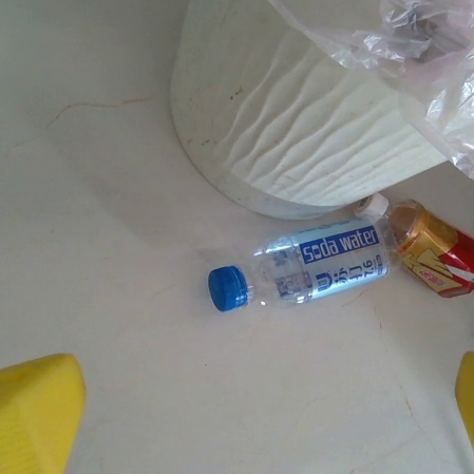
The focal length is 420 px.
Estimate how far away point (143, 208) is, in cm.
32.9
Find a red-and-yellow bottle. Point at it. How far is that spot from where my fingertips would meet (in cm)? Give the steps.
Where the fingertips would meet: at (269, 374), depth ≈ 9.4 cm
Red-and-yellow bottle: at (441, 252), depth ≈ 37.3 cm
Ahead = object depth - fingertip depth = 37.3 - 9.4 = 27.9 cm
Right of the fingertips ≈ 16.0 cm
Down from the fingertips ≈ -0.5 cm
Straight-line distance = √(ahead² + right² + down²) = √(27.9² + 16.0² + (-0.5)²) = 32.2 cm
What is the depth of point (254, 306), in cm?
34.1
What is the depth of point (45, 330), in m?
0.277
